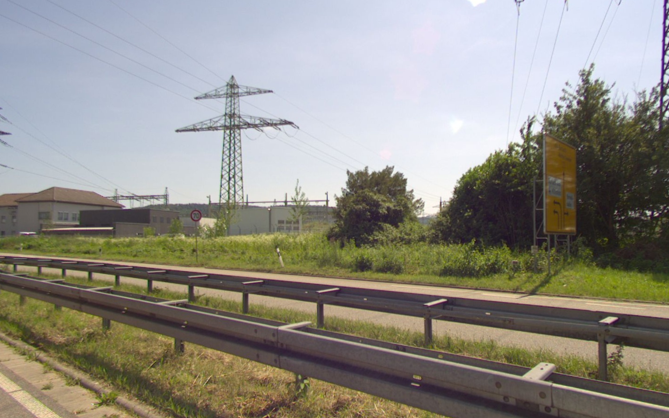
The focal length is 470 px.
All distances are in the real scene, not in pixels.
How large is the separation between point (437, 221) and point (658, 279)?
1348cm

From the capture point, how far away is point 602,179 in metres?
20.5

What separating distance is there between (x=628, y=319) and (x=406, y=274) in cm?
1022

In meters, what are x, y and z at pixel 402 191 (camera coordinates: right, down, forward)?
(5.13, -1.24, 34.68)

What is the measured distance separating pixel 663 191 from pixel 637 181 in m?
1.86

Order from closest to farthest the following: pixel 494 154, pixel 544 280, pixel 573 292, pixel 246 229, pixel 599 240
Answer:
pixel 573 292, pixel 544 280, pixel 599 240, pixel 494 154, pixel 246 229

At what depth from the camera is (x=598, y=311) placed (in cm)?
1062

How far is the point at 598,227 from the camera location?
24472 mm

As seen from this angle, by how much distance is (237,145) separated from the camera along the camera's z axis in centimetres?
6808

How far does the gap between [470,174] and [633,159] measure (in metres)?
9.09

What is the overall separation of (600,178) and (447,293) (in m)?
11.1

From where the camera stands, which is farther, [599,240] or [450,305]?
[599,240]

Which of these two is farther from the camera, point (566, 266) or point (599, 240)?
point (599, 240)

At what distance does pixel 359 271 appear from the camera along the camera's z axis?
67.4 ft

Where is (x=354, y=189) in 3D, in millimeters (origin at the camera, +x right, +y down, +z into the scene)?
(1564, -1468, 36076)

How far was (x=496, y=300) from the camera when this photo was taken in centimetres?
1267

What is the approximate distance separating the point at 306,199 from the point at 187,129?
38.2 metres

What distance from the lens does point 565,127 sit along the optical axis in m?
23.9

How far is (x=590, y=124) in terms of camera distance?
2259cm

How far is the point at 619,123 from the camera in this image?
2169 cm

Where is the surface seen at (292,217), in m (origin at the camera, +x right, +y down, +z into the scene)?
(-3.42, 0.66, 38.11)

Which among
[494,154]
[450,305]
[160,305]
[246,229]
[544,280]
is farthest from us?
[246,229]

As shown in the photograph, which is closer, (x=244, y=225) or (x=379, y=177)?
(x=379, y=177)
